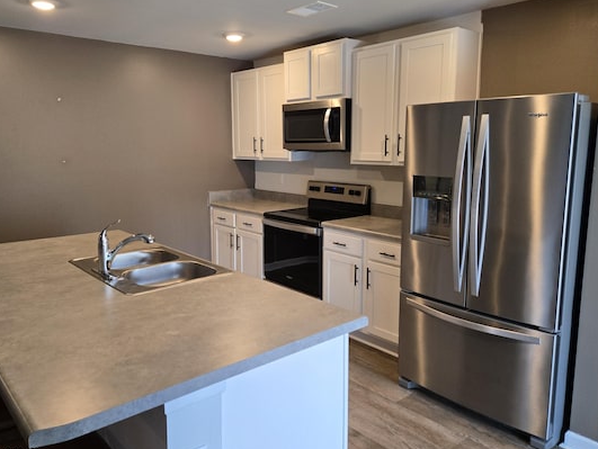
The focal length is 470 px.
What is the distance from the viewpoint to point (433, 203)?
2.74 m

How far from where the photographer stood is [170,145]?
451 centimetres

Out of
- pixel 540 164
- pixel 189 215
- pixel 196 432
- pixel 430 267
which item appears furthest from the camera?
pixel 189 215

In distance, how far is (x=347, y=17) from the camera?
3.31 m

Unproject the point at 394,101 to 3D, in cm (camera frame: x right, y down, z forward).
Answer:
(69, -89, 338)

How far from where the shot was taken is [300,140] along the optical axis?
4080 millimetres

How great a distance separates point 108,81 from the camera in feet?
13.2

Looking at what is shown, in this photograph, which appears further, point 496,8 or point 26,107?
point 26,107

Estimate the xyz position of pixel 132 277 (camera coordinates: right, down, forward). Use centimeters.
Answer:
(-82, 26, 227)

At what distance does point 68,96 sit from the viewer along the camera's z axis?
3831mm

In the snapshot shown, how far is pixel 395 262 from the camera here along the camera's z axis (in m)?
3.19

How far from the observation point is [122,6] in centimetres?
296

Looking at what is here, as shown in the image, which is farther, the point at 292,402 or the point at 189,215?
the point at 189,215

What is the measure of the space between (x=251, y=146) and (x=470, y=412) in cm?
311

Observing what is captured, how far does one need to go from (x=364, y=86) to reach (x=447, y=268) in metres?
1.66

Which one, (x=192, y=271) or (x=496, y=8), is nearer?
(x=192, y=271)

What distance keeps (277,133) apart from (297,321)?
121 inches

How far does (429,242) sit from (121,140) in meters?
2.94

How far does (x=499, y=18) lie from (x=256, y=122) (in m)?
2.37

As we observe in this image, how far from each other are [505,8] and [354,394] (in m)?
2.65

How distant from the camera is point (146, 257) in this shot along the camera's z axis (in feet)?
8.65

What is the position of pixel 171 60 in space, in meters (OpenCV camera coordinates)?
(-1.23, -1.59, 4.40)

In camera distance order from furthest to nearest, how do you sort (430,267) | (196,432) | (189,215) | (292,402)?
(189,215), (430,267), (292,402), (196,432)
